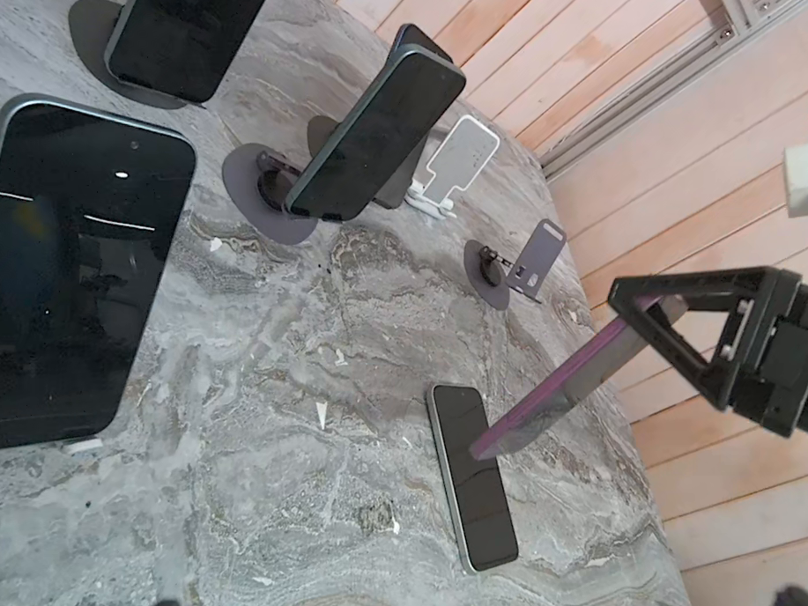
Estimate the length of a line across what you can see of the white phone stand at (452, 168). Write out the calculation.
Real size ≈ 10.9 cm
Endpoints: (424, 212), (483, 123)
Apparent size = √((483 − 424)² + (212 − 123)²) = 107 px
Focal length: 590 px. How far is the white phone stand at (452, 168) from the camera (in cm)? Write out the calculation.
Depth = focal length × real size ÷ apparent size = 590 × 10.9 ÷ 107 = 60.1 cm
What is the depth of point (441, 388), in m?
0.521
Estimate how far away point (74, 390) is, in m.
0.271
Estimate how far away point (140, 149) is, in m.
0.243
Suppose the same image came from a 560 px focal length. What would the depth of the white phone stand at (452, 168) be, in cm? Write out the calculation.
Depth = focal length × real size ÷ apparent size = 560 × 10.9 ÷ 107 = 57.0 cm
